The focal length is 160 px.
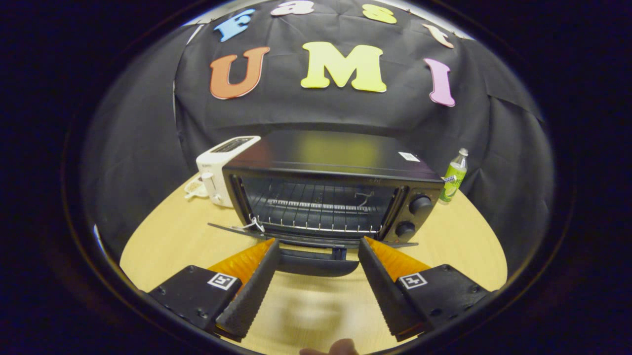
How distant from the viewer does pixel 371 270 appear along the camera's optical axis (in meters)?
0.10

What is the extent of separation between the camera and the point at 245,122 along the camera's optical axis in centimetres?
55.8

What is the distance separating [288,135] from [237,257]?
0.922 ft

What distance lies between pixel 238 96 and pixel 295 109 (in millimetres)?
262

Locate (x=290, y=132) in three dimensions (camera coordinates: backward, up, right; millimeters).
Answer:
(-340, 131, -66)

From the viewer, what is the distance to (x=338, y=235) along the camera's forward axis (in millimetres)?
263

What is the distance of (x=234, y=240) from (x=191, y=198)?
0.27m

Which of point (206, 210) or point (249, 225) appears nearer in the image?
point (249, 225)

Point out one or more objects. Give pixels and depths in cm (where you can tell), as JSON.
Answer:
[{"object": "white pop-up toaster", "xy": [217, 167], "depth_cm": 30.2}, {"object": "bare wire rack", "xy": [316, 209]}, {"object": "door handle", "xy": [316, 264]}, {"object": "green-labelled bottle", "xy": [454, 176], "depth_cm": 28.6}, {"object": "pale wooden counter", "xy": [163, 236]}]

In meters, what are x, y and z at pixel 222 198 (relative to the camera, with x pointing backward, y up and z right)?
(-0.348, -0.042, -0.240)

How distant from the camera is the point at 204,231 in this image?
11.42 inches

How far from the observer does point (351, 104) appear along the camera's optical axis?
1.756 feet

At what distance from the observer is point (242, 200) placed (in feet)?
0.78

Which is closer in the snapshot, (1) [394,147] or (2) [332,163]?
(2) [332,163]

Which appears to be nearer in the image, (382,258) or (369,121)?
(382,258)

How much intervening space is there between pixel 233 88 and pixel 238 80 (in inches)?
1.90

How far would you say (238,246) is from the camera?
0.886ft

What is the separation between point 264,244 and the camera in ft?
0.44
